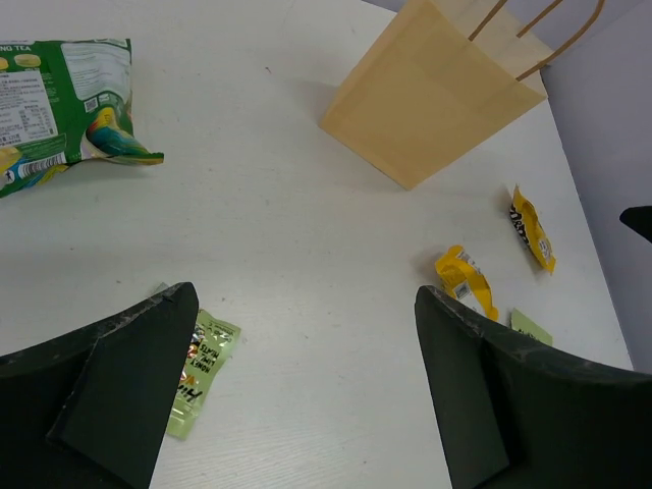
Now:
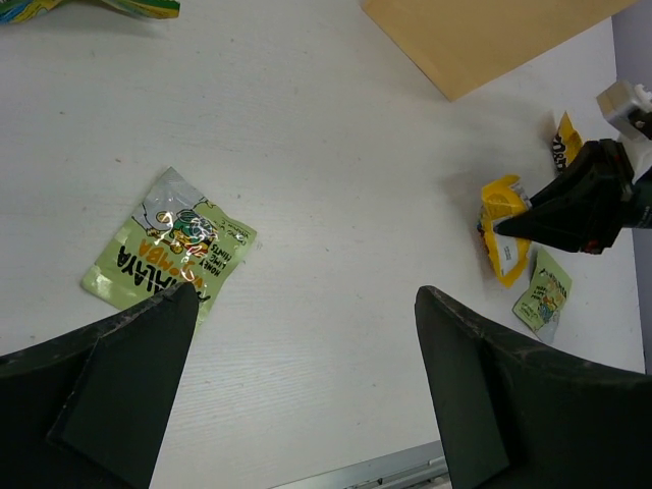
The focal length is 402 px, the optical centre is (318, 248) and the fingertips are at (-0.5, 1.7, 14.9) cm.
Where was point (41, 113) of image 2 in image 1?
[55, 252]
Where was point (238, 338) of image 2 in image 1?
[230, 428]
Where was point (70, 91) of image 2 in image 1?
[78, 230]
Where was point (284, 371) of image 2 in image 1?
[276, 456]
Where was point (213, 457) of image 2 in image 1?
out of view
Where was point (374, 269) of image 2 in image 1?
[352, 349]
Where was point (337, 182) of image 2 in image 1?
[311, 275]
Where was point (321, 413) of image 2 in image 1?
out of view
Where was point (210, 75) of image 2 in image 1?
[193, 201]
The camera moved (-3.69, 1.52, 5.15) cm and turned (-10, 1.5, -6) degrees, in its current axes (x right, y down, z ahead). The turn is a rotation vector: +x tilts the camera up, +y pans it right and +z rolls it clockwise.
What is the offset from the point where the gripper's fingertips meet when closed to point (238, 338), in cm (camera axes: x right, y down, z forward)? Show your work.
In image 1: (230, 428)
Lens distortion: small
With the camera's turn undone = (230, 428) rotated by (10, -1.5, 6) degrees = (210, 340)
Parallax in x = 210 − 238 = -28 px
Pixels from centre = 210 − 318 = -108 px
Depth = (focal length × move right − pixels from centre × move ahead) ÷ parallax = (402 × (-3.69) − (-108) × 5.15) ÷ (-28) = (-1483.38 − (-556.2)) ÷ (-28) = -927.18 ÷ (-28) = 33.1 cm
Right of the camera = (x − centre x) × depth ÷ focal length = (238 − 318) × 33.1 ÷ 402 = -6.6 cm
Down from the camera = (y − centre y) × depth ÷ focal length = (338 − 248) × 33.1 ÷ 402 = 7.4 cm
Offset = (right, down, depth) − fingertips = (-6.6, 7.4, 33.1) − (-0.5, 1.7, 14.9) = (-6.1, 5.7, 18.2) cm
Between the fingers? no
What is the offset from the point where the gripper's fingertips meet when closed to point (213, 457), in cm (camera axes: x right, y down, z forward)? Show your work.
In image 1: out of view, so can't triangulate
Depth by eye ≈ 31.1 cm
Right of the camera ≈ -8.2 cm
Down from the camera ≈ 16.4 cm
Offset = (right, down, depth) − fingertips = (-8.2, 16.4, 31.1) − (-0.5, 1.7, 14.9) = (-7.7, 14.7, 16.2) cm
Between the fingers? no
